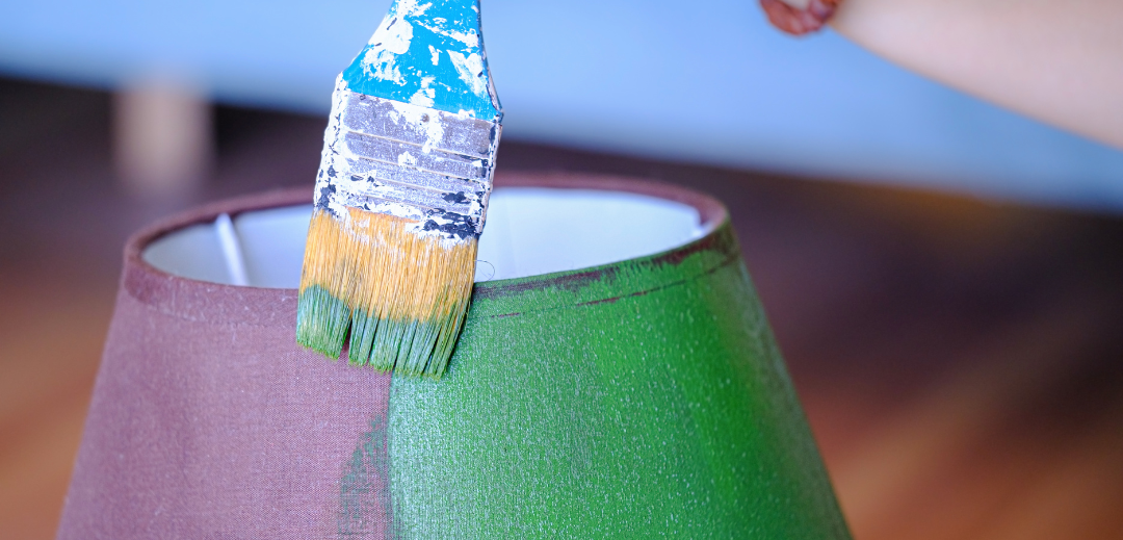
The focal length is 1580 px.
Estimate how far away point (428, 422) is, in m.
0.419
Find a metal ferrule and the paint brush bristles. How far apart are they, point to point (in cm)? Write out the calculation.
Metal ferrule: pixel (408, 162), depth ≈ 41.0 cm
Paint brush bristles: pixel (384, 292), depth ≈ 41.6 cm
Offset across the image ≈ 3.4 cm
Depth offset = 41.6 - 41.0 = 0.6 cm
Total distance = √(offset across the image² + depth offset²) = √(3.4² + 0.6²) = 3.5 cm
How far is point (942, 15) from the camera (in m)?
0.547
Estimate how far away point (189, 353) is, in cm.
43.7
